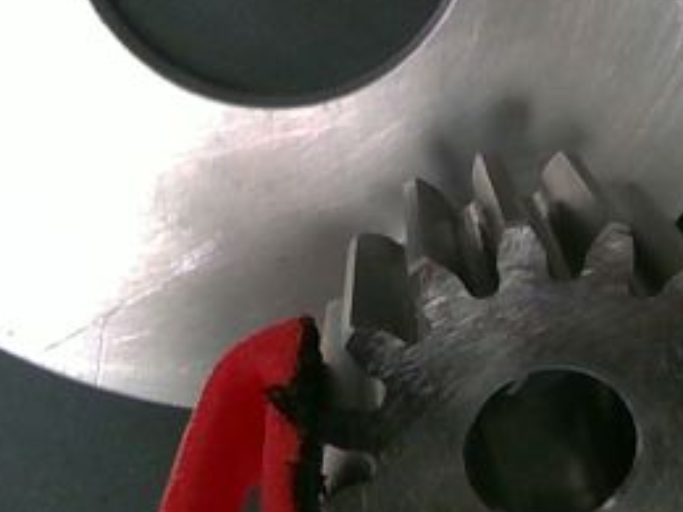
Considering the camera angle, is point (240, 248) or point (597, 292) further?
point (240, 248)

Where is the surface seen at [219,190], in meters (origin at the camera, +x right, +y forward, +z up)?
(-0.015, 0.131, 0.009)

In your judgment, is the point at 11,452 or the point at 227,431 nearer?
the point at 227,431

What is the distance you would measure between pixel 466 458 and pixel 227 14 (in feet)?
0.212

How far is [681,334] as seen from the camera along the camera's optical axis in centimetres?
8.6

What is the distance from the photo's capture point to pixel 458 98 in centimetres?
12.6

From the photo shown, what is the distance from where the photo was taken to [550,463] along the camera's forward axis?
0.095 m

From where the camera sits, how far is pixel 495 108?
0.416 feet

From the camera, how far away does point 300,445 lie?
83 millimetres

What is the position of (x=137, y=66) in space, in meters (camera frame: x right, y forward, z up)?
(-0.024, 0.124, 0.023)

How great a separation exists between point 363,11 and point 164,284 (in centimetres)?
4.4

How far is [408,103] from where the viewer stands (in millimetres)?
127

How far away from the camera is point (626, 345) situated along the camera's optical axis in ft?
0.285

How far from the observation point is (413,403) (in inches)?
3.50

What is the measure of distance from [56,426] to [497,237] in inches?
3.36

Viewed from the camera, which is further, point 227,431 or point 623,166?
point 623,166

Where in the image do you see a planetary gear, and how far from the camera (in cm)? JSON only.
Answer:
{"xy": [542, 437], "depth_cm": 9.6}
